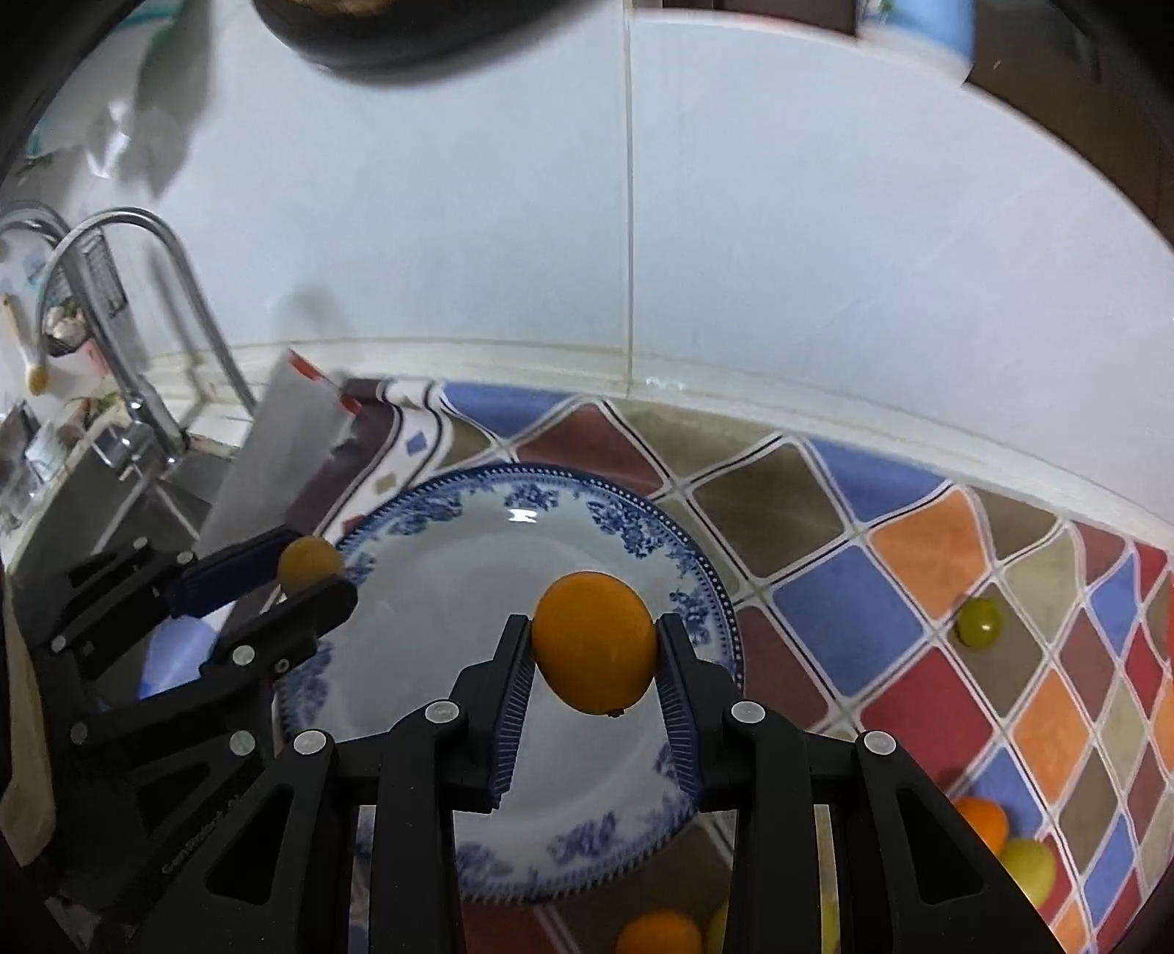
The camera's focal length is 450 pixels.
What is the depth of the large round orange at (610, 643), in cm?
10.9
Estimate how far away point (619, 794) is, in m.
0.147
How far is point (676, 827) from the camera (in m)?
0.134
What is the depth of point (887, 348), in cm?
18.6
